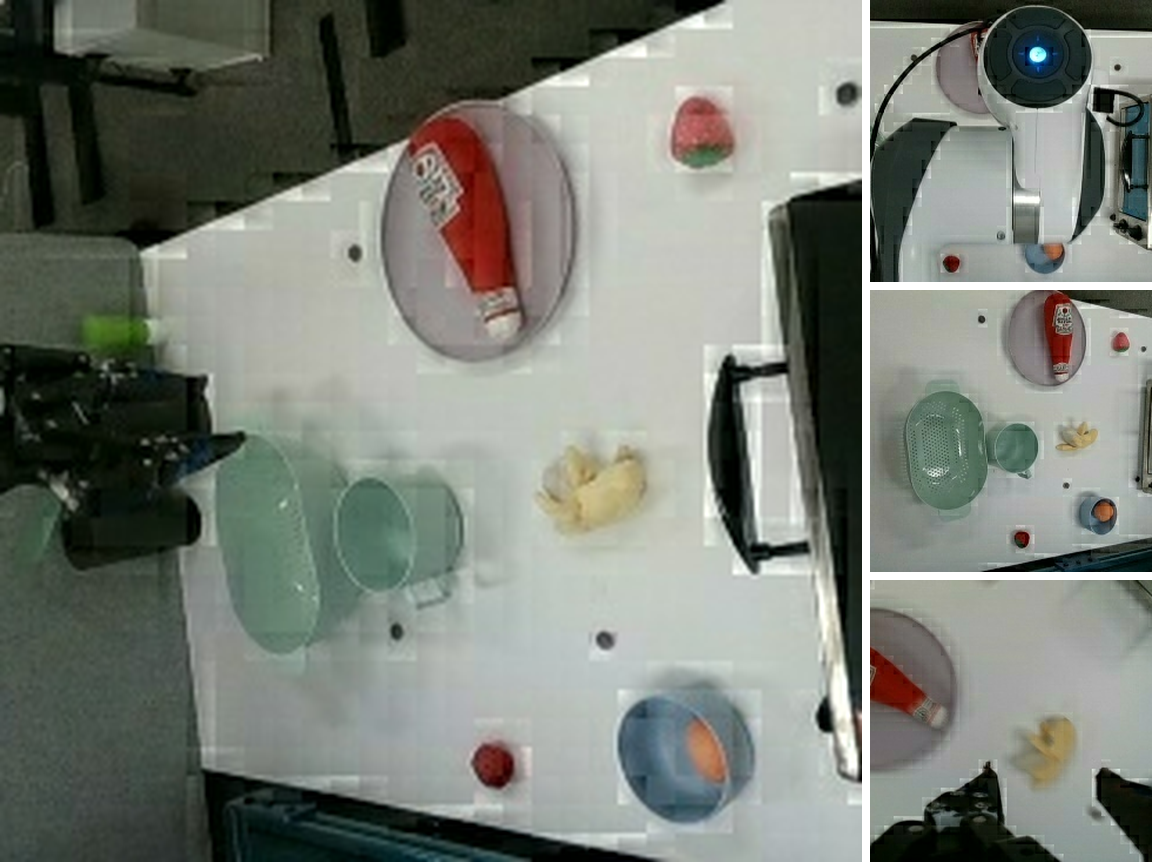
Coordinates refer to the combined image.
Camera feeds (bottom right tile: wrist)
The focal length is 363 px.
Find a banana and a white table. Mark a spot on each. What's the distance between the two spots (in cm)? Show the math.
Banana: at (1048, 749), depth ≈ 56.6 cm
White table: at (1102, 669), depth ≈ 57.1 cm
Gap across the image ≈ 15.1 cm
Depth gap = 57.1 - 56.6 = 0.5 cm
Straight-line distance = √(gap across the image² + depth gap²) = √(15.1² + 0.5²) = 15.1 cm
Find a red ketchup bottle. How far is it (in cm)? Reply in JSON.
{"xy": [873, 686], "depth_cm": 52.2}
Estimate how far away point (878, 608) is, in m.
0.556
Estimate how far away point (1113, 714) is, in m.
0.569
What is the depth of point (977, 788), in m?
0.136
